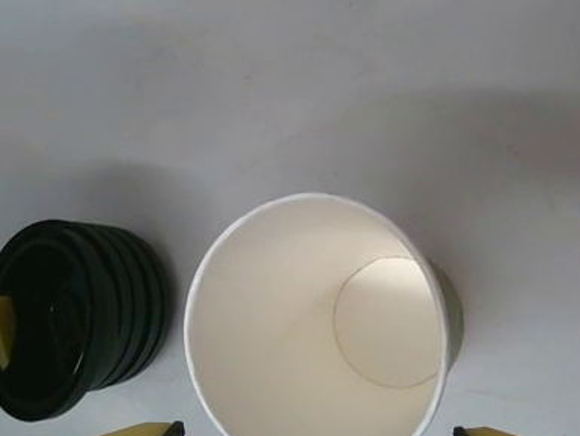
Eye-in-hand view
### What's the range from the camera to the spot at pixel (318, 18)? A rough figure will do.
The spot at pixel (318, 18) sits 315 mm from the camera.

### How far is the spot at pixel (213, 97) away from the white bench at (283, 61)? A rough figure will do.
The actual distance between the spot at pixel (213, 97) and the white bench at (283, 61) is close to 46 mm.

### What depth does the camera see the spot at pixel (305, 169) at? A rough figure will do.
In this image, the depth of the spot at pixel (305, 169) is roughly 308 mm.

